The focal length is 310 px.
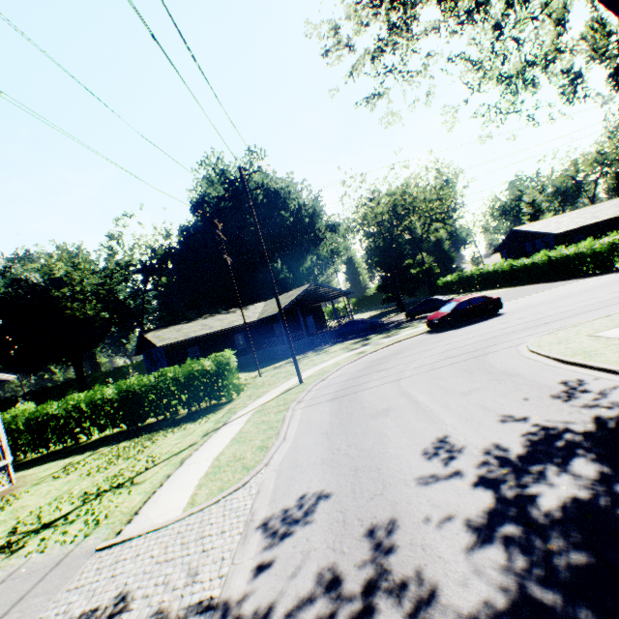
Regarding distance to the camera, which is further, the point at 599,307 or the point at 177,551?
the point at 599,307

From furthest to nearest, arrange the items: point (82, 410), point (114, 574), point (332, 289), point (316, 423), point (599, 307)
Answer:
point (332, 289) > point (82, 410) > point (599, 307) > point (316, 423) > point (114, 574)

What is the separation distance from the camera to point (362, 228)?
157 feet

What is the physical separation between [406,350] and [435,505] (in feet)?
42.3

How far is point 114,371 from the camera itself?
241 ft

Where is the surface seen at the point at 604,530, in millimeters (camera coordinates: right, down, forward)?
(3555, 2668, 3736)

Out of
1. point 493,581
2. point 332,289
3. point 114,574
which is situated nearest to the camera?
point 493,581

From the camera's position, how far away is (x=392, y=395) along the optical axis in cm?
1070

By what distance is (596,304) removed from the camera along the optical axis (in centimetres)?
1543

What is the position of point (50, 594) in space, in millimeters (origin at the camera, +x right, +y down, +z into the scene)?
(-4588, 5051, 5488)

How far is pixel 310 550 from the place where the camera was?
471 cm

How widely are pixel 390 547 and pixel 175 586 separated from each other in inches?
132

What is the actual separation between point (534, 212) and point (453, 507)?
259 feet

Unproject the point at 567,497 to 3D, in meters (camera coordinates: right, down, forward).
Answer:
(3.63, 2.65, 4.36)

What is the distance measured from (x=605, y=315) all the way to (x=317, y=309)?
3029 centimetres

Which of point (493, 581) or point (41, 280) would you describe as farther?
point (41, 280)

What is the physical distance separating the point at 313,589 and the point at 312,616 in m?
0.35

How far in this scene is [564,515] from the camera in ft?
13.4

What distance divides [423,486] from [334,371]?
38.0 feet

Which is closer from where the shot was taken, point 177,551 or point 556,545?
point 556,545

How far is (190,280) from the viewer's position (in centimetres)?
4419

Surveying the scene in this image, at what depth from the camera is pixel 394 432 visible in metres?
7.84

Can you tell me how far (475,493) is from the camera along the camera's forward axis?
4.94 meters
